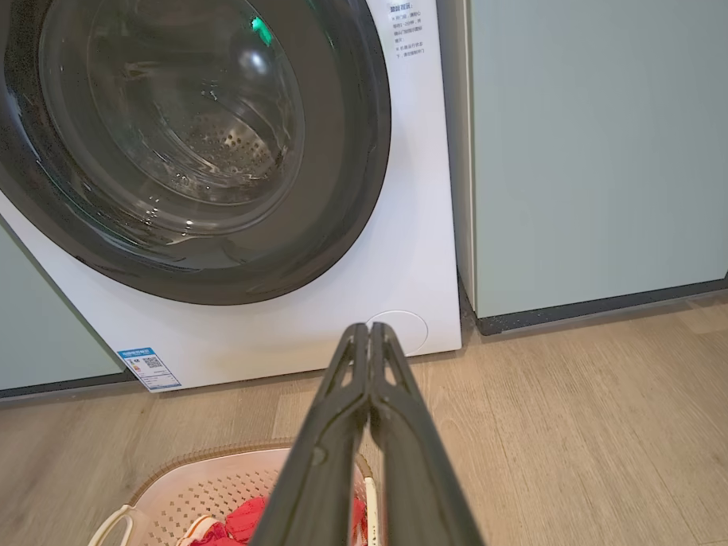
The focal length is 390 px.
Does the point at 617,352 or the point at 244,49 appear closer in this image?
the point at 244,49

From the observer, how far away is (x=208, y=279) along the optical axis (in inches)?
21.79

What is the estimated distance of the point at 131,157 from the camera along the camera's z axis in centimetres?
49.6

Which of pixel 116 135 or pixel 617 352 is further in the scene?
pixel 617 352

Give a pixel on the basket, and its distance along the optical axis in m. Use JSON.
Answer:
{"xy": [199, 487], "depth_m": 0.489}

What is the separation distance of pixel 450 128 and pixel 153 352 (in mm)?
611

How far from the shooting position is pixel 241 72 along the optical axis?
1.418 ft

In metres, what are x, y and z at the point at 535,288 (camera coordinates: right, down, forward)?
(0.278, 0.026, 0.636)

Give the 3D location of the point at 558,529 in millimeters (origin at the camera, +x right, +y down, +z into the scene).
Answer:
(238, 316, 473)

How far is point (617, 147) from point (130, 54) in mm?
602

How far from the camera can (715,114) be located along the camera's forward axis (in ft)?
1.589

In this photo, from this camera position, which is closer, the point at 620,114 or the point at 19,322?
the point at 620,114

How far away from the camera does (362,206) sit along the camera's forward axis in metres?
0.476

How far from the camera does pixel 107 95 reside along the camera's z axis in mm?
450

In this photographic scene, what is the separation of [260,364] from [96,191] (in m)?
0.378

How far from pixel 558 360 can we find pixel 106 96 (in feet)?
2.513

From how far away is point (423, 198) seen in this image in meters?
0.517

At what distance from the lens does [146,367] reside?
0.712 metres
